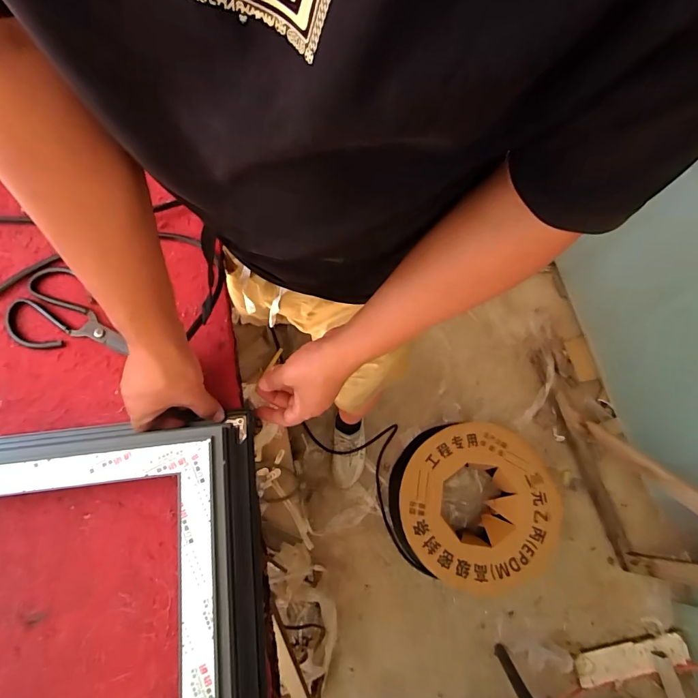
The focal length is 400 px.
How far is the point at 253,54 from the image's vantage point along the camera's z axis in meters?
0.208

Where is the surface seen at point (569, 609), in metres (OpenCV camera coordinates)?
(0.669, 0.791, 1.209)

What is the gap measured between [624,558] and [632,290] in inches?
39.29

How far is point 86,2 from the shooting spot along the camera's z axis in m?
0.194

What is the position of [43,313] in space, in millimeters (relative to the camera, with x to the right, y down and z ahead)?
(-410, -48, 535)

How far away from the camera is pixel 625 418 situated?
1494 mm

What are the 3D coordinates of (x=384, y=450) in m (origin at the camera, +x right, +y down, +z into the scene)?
(0.116, 0.329, 1.296)

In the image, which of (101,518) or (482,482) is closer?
(101,518)

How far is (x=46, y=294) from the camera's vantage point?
54.3 cm

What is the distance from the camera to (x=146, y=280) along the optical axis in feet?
1.169

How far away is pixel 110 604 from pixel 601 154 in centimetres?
61.9

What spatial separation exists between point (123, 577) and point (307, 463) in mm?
858

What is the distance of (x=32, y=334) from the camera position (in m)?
0.526

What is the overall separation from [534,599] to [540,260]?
128.0 cm

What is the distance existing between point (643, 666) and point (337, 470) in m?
1.059

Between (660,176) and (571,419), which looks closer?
(660,176)

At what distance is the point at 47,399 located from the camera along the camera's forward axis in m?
0.504

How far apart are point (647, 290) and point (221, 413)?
1693mm

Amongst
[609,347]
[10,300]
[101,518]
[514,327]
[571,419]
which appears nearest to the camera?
[101,518]

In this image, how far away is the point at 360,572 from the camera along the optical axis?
1230 mm

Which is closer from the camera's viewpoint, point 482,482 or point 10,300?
point 10,300

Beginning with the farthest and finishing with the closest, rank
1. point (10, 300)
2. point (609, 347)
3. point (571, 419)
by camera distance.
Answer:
point (609, 347) > point (571, 419) > point (10, 300)

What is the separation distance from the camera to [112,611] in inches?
17.58
